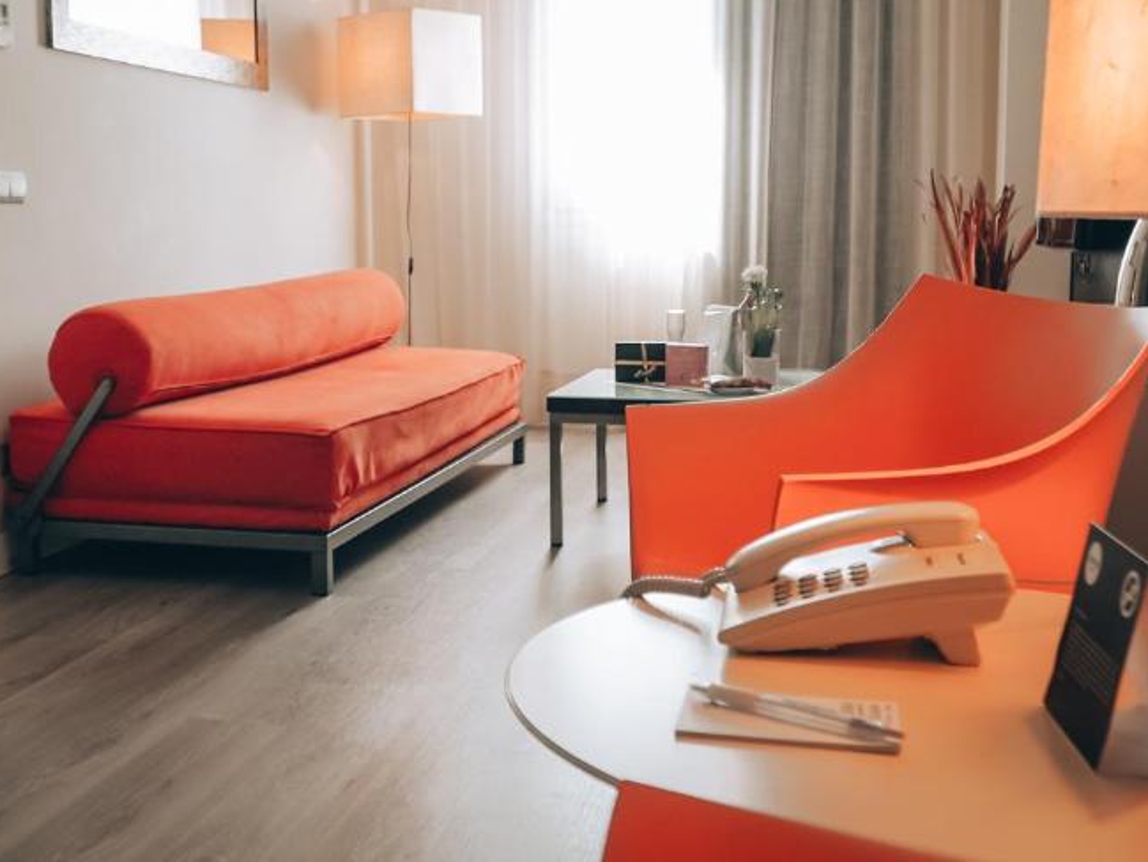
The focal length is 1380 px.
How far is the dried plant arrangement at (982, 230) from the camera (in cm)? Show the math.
Edge pixels: (982, 180), (982, 288)
Actual size across the view ~ 26.2 cm
Size in the image = 288 - 180 = 108 px
Depth = focal length * actual size / size in the image = 1380 * 26.2 / 108 = 334.8 cm
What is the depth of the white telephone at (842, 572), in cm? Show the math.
Edge pixels: (633, 582), (1010, 604)
Actual size across the view ~ 32.2 cm
Size in the image = sqrt((1010 - 633)**2 + (604 - 582)**2) = 378 px
Depth = focal length * actual size / size in the image = 1380 * 32.2 / 378 = 117.6 cm
